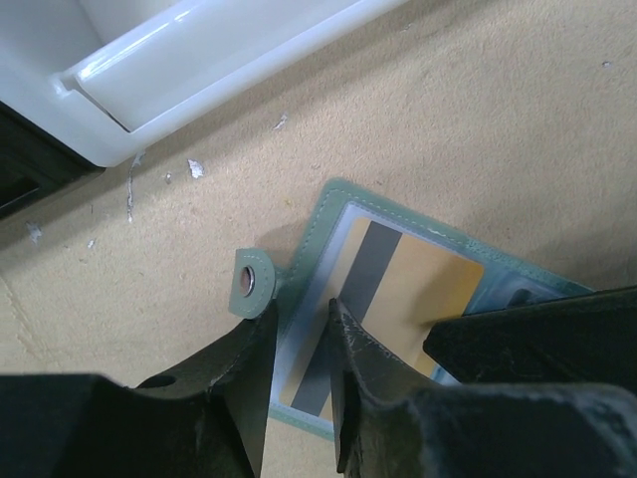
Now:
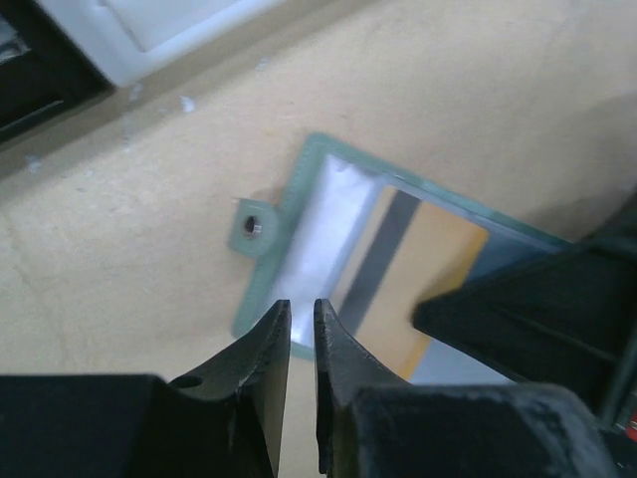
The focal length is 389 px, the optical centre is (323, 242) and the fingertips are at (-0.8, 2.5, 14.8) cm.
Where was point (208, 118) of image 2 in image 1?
[219, 184]
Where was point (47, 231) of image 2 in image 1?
[49, 302]
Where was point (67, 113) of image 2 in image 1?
[53, 195]
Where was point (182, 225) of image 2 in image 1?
[189, 301]
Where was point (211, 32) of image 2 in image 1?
[211, 103]
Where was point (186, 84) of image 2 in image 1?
[196, 145]
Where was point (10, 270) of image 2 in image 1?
[14, 340]
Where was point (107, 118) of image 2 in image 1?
[110, 184]
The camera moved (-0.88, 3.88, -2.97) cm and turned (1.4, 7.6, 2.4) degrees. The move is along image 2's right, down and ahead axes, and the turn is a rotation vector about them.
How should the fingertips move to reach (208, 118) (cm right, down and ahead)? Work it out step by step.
Match in image 1: (219, 184)
Lens distortion: small
Without the rotation = (219, 184) rotated by (-1.4, -7.6, -2.4) degrees = (160, 197)
Parallax in y = 197 - 118 = 79 px
Pixels from centre = 197 - 242 = -45 px
Depth = (focal length * move down - pixels from centre * move ahead) / parallax = (389 * 3.88 - (-45) * (-2.97)) / 79 = (1509.32 - 133.65) / 79 = 1375.67 / 79 = 17.4 cm
Right of the camera = (x - centre x) * depth / focal length = (208 - 323) * 17.4 / 389 = -5.1 cm
Down from the camera = (y - centre y) * depth / focal length = (118 - 242) * 17.4 / 389 = -5.5 cm
From the fingertips = (right, down, depth) - fingertips = (-5.1, -5.5, 17.4) - (-0.8, 2.5, 14.8) = (-4.3, -8.0, 2.6) cm
Between the fingers? no
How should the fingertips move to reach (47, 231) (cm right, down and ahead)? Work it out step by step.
Match in image 1: (49, 302)
Lens distortion: small
Without the rotation = (49, 302) rotated by (-1.4, -7.6, -2.4) degrees = (-35, 333)
Parallax in y = 333 - 231 = 102 px
Pixels from centre = 333 - 242 = 91 px
Depth = (focal length * move down - pixels from centre * move ahead) / parallax = (389 * 3.88 - 91 * (-2.97)) / 102 = (1509.32 - (-270.27)) / 102 = 1779.59 / 102 = 17.4 cm
Right of the camera ≈ -12.5 cm
Down from the camera ≈ -0.5 cm
From the fingertips = (right, down, depth) - fingertips = (-12.5, -0.5, 17.4) - (-0.8, 2.5, 14.8) = (-11.7, -3.0, 2.6) cm
Between the fingers? no
